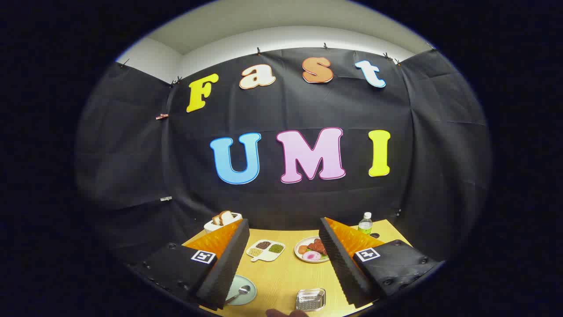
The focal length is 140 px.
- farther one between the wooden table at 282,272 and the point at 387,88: point at 387,88
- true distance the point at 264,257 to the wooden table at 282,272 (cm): 13
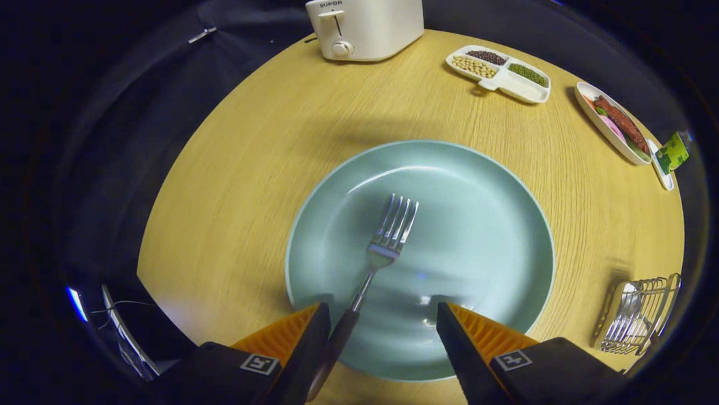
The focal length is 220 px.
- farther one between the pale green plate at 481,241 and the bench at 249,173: bench
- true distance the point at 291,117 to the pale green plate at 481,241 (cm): 26
